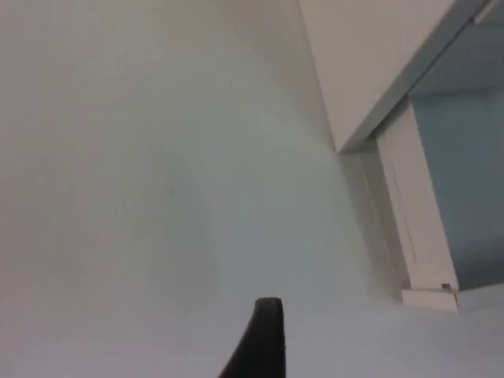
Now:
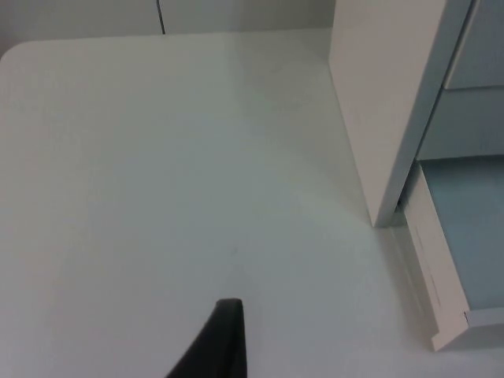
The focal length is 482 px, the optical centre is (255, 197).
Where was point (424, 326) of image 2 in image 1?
[392, 275]
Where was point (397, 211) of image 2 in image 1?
[368, 139]
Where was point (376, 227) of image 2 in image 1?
[340, 154]
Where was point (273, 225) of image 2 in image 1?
[217, 157]
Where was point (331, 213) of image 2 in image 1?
[287, 137]
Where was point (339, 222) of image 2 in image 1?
[297, 149]
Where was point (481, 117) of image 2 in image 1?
out of view
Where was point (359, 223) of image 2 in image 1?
[321, 149]
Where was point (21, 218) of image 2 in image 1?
out of view
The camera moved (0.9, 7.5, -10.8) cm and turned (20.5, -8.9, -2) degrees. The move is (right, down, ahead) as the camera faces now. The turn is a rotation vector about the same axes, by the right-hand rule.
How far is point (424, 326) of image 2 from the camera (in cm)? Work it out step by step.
Same point in image 1: (392, 275)
Lens distortion: small
With the camera's turn undone = (392, 275) rotated by (-20.5, 8.9, 2) degrees = (498, 492)
Shift in y = 492 - 326 = 166 px
Pixels from centre = 492 - 197 = 295 px
Depth = (focal length * move down - pixels from centre * move ahead) / shift = (482 * 7.5 - 295 * (-10.8)) / 166 = (3615 - (-3186)) / 166 = 6801 / 166 = 41.0 cm
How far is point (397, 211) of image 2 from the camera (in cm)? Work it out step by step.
Same point in image 1: (368, 139)
Lens distortion: small
With the camera's turn undone = (368, 139) rotated by (-20.5, 8.9, 2) degrees = (454, 322)
Shift in y = 322 - 211 = 111 px
Pixels from centre = 322 - 197 = 125 px
Depth = (focal length * move down - pixels from centre * move ahead) / shift = (482 * 7.5 - 125 * (-10.8)) / 111 = (3615 - (-1350)) / 111 = 4965 / 111 = 44.7 cm
